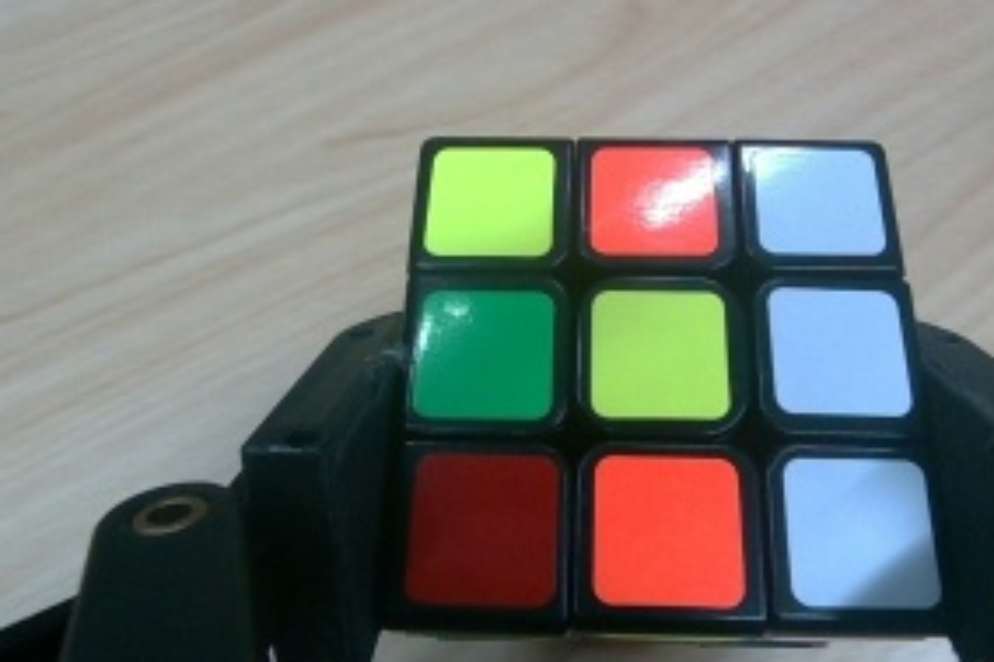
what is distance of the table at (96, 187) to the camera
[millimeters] Roughly 189 millimeters from the viewpoint.
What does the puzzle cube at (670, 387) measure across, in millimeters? It's about 59 millimeters across.
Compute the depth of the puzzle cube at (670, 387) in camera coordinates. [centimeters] 8.8 centimeters or so.
